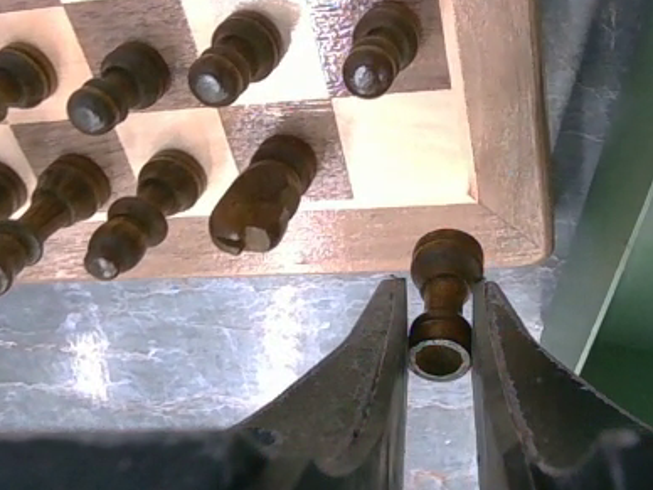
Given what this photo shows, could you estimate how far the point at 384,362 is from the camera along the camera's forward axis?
0.331ft

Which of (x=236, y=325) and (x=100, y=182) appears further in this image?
(x=236, y=325)

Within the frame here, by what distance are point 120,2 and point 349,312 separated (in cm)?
12.5

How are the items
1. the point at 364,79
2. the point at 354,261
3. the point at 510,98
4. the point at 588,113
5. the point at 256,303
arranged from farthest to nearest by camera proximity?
the point at 256,303
the point at 354,261
the point at 588,113
the point at 510,98
the point at 364,79

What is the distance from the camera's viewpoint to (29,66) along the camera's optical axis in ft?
0.63

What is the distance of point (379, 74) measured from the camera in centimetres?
14.6

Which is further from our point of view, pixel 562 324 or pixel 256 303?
pixel 256 303

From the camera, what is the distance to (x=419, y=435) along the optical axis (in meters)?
0.29

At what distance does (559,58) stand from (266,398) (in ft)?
0.58

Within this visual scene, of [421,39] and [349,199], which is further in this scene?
[349,199]

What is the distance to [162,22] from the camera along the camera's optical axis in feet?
0.59

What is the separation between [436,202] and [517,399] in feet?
0.36

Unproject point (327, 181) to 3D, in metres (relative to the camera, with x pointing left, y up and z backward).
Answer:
(-0.001, 0.017, -0.197)

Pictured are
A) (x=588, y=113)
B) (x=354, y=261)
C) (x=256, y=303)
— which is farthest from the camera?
(x=256, y=303)

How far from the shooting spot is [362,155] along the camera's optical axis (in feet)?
0.62

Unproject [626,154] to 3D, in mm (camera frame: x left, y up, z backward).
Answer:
(-71, 21, -161)

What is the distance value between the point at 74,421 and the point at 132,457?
316 mm

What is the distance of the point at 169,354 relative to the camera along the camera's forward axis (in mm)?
292

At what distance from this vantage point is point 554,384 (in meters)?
0.09

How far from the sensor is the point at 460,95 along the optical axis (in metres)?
0.17

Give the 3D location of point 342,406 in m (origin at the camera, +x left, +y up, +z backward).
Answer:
(-0.002, -0.019, -0.087)

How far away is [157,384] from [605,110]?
0.670ft

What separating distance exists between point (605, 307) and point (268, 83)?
0.10 metres
